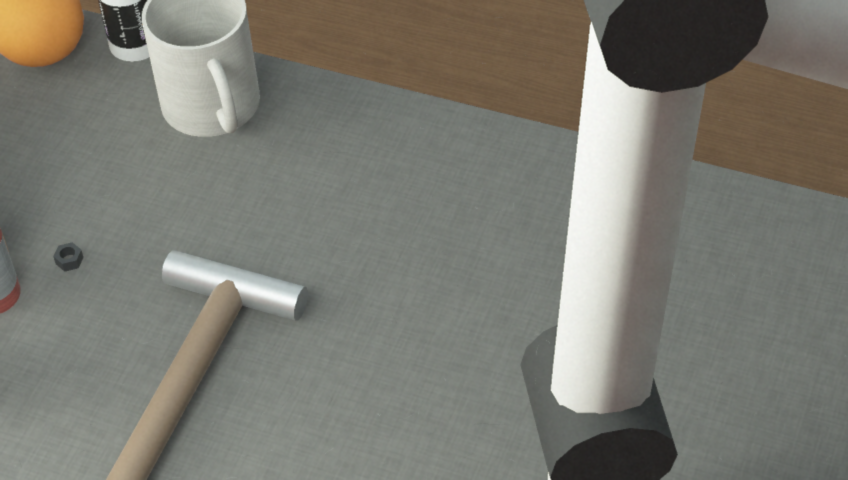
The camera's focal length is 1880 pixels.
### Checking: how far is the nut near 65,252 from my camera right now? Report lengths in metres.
1.48

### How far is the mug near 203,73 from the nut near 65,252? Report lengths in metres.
0.18

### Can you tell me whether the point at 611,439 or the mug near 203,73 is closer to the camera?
point at 611,439

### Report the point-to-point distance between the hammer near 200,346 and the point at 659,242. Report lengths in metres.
0.50

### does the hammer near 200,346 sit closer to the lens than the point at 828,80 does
nope

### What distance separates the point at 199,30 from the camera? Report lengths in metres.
1.57

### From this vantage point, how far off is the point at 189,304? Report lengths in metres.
1.44

